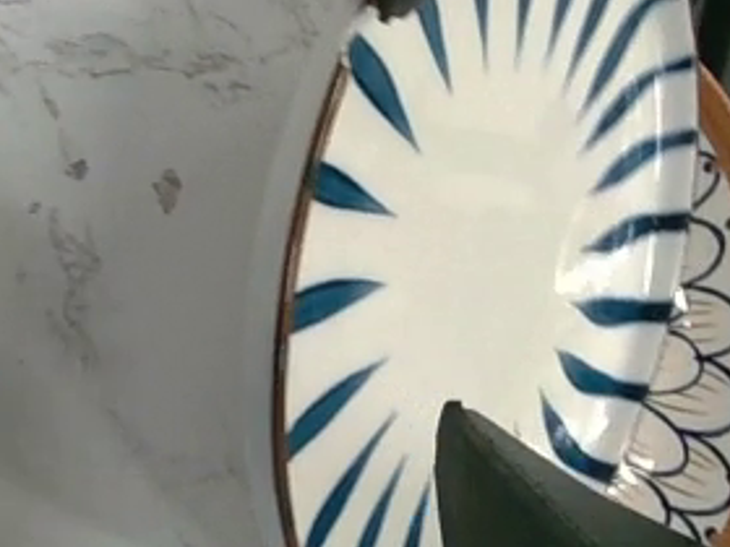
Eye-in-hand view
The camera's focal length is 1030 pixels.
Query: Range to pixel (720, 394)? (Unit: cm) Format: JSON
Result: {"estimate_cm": 35.0}
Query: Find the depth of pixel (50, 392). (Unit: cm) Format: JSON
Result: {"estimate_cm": 23.9}
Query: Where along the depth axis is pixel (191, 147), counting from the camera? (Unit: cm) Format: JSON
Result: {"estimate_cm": 26.4}
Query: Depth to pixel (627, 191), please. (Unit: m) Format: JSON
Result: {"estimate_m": 0.292}
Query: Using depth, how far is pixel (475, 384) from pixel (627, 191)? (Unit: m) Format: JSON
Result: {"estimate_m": 0.071}
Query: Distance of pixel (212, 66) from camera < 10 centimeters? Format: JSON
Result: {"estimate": false}
